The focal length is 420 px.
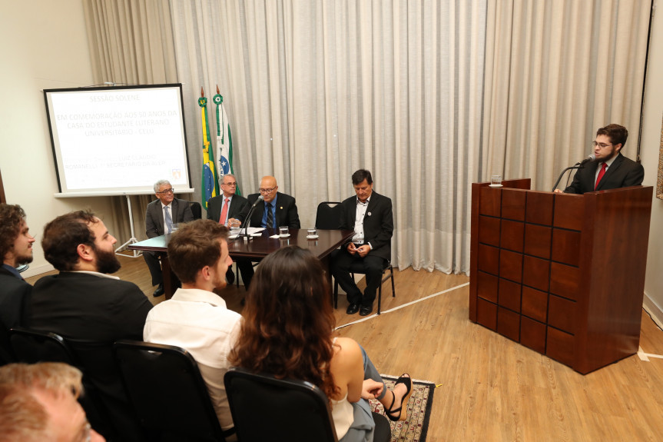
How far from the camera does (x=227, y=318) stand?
1351 mm

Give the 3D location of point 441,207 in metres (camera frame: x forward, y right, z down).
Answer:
(4.68, 1.23, -0.16)

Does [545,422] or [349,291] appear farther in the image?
[349,291]

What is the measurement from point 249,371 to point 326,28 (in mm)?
4405

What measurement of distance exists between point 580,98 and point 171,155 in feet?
15.3

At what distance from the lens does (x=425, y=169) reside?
15.3ft

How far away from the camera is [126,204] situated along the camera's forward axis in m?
6.00

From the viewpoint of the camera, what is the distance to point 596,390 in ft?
7.75

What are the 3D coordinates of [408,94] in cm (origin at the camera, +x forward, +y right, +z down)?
(462, 85, -140)

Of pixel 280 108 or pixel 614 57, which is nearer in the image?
pixel 614 57

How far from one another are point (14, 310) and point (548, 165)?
4.35 m

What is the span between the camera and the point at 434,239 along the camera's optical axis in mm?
4723

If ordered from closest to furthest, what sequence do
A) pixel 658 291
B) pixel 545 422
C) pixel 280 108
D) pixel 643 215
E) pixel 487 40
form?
pixel 545 422 → pixel 643 215 → pixel 658 291 → pixel 487 40 → pixel 280 108

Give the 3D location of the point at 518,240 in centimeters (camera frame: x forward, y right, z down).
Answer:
(282, 127, 13)

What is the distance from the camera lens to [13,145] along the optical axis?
16.2 ft

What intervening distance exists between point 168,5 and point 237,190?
2.51m

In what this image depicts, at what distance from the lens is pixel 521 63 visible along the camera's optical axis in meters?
4.20

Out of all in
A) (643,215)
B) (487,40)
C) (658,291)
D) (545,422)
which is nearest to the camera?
(545,422)

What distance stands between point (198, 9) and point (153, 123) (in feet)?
4.97

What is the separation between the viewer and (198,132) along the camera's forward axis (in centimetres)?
550

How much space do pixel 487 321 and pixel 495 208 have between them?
0.89m

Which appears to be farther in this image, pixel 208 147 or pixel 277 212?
pixel 208 147

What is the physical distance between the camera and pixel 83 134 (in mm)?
5340
